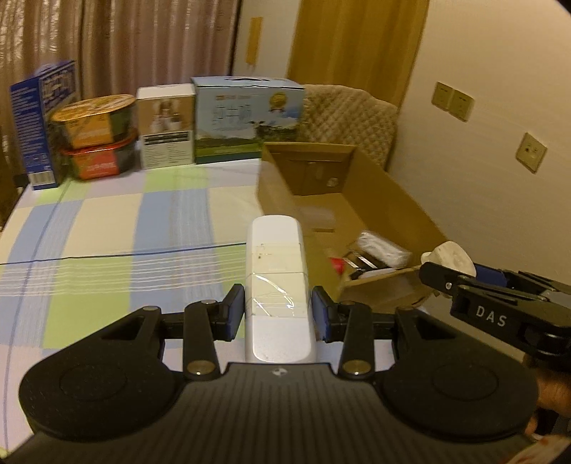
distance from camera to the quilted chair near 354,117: 81.7 cm
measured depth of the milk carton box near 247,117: 60.1 cm
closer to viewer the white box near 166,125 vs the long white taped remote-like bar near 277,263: the long white taped remote-like bar
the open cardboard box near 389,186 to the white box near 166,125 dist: 48.9 cm
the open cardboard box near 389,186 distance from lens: 45.9 cm
